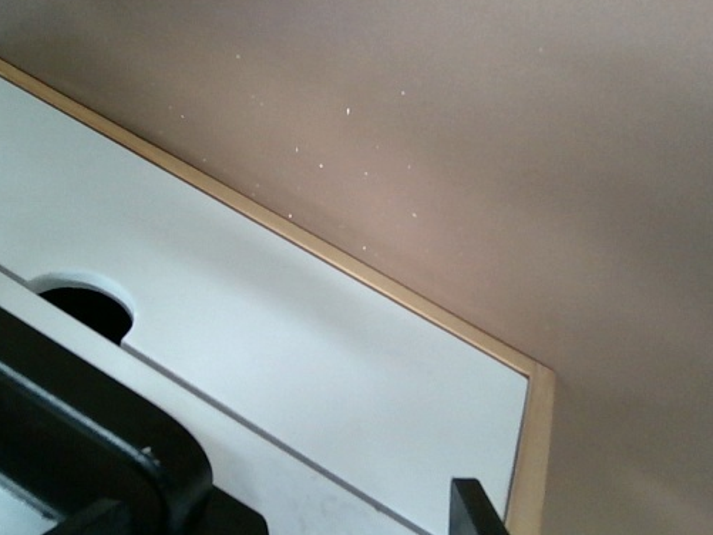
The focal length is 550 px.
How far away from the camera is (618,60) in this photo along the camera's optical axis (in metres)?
0.188

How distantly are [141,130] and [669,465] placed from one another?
296 mm

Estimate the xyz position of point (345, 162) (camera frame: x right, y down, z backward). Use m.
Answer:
(-0.005, -0.045, -0.241)

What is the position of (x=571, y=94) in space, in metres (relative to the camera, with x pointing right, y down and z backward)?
(0.075, -0.060, -0.198)

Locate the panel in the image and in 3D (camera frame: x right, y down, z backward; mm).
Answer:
(298, 329), at (-23, 25, -217)

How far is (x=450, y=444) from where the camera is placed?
19.8cm

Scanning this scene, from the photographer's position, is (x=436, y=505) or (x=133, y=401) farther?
(x=436, y=505)

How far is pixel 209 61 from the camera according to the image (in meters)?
0.242

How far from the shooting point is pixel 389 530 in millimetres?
164

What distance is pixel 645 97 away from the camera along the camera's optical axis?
19.0 centimetres

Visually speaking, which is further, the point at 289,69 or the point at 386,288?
the point at 386,288

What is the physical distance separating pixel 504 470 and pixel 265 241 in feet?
0.453

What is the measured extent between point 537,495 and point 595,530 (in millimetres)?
121

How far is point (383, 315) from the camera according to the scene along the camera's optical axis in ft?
0.790

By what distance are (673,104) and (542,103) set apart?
0.041 m

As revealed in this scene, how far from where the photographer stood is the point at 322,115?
0.770 ft

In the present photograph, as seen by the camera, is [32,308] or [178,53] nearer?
[32,308]

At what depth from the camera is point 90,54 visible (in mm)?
262
